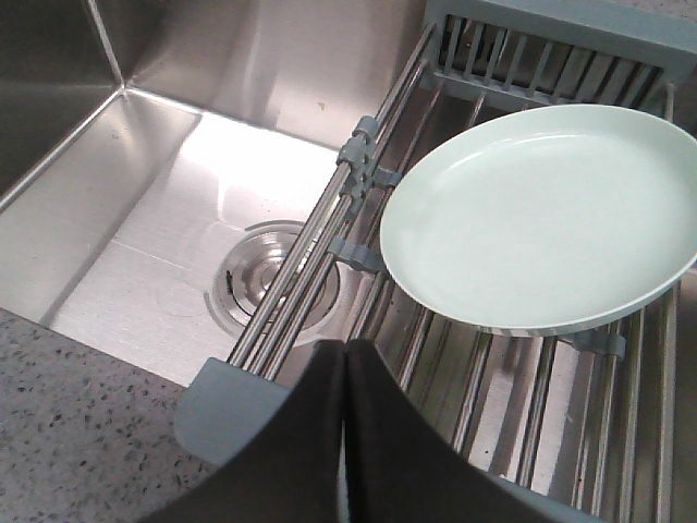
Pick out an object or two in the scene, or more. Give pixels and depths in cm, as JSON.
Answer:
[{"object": "drying rack", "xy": [224, 408], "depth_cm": 20.3}]

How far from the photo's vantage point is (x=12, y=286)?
0.481 m

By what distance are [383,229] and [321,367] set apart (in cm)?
24.3

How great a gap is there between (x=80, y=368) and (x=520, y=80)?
1.256 ft

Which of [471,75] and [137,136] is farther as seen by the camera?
[137,136]

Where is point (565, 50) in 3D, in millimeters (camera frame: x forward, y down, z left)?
(413, -149, -163)

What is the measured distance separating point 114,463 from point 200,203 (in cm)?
38.1

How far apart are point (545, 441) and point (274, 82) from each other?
0.401m

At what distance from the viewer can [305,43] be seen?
0.495 m

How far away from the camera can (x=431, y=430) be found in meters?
0.082

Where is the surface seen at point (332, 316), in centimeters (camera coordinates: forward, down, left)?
(47.6, 6.2, 1.6)

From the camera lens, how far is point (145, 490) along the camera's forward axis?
0.186 metres

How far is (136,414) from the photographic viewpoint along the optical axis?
0.202 metres

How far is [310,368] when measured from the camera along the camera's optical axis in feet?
0.329

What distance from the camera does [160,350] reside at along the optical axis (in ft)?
1.477

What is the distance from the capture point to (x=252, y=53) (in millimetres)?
525

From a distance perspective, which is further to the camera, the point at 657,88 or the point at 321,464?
the point at 657,88

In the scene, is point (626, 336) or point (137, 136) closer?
point (626, 336)
